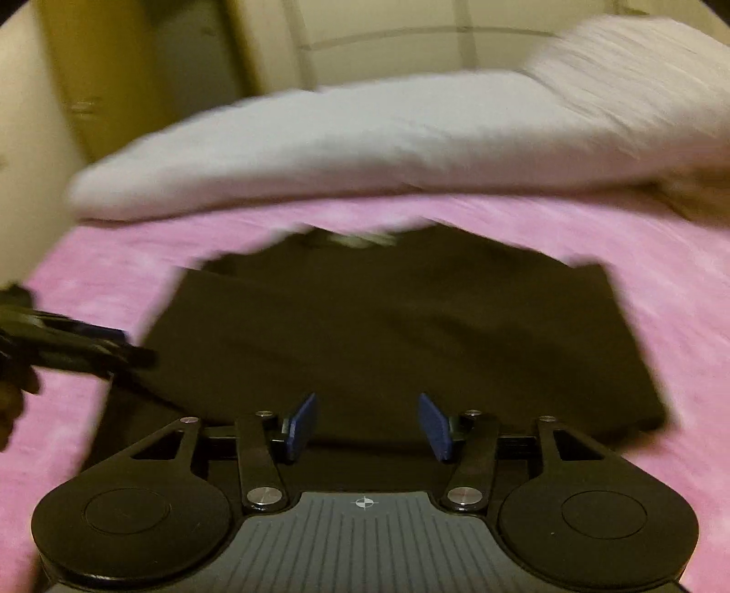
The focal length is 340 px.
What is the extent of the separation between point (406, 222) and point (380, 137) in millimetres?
137

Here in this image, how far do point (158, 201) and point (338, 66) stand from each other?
1.42 m

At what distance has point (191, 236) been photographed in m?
0.52

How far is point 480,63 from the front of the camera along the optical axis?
1.30 meters

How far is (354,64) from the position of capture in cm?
142.1

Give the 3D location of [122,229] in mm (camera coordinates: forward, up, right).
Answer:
(624, 203, -532)

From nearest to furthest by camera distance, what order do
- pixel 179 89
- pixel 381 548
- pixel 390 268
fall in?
pixel 381 548 < pixel 390 268 < pixel 179 89

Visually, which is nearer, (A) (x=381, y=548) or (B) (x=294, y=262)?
(A) (x=381, y=548)

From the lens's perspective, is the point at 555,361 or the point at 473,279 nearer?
the point at 555,361

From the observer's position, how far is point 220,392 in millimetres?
282

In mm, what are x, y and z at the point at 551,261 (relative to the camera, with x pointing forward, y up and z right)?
(285, 55, 188)

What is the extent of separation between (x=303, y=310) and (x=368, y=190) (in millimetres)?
243

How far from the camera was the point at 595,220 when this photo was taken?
0.35 meters

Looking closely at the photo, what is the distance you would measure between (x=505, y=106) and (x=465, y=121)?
0.08 meters

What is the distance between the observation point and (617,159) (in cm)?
31.8

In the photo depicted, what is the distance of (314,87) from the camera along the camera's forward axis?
153.2cm

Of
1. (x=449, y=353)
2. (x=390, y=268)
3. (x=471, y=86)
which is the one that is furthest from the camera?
(x=471, y=86)

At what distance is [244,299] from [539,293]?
0.29 metres

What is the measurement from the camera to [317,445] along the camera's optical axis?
24.1cm

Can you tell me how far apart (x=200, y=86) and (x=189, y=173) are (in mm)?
2657

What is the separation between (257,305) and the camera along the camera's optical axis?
0.35 meters

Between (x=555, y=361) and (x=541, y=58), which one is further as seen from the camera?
(x=541, y=58)

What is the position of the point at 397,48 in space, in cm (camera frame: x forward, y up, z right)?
(132.9, 137.9, 21.6)
